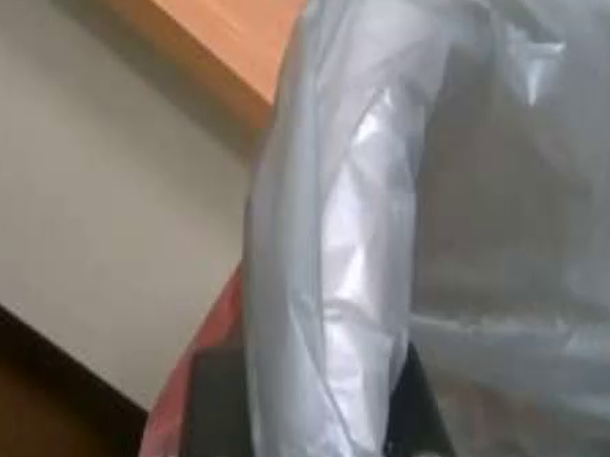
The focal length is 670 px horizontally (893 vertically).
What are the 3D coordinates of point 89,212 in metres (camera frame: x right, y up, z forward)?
(-0.112, 0.006, 0.339)

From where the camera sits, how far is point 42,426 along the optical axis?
1.945 ft

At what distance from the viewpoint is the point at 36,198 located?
0.335 metres

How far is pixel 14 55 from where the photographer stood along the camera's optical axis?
1.013 feet

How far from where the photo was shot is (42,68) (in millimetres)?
311

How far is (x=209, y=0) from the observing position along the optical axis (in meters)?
0.339

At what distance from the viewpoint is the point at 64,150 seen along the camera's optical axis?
0.326 metres

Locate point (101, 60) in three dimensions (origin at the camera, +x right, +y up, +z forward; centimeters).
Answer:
(-9.6, 5.9, 31.0)

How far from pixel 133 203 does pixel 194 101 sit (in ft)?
0.177

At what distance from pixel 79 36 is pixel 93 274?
0.323 feet

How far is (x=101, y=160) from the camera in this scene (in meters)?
0.328

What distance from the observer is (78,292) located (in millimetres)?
355

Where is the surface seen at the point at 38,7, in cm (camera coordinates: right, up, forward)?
(-12.3, 7.7, 30.1)

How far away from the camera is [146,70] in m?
0.312
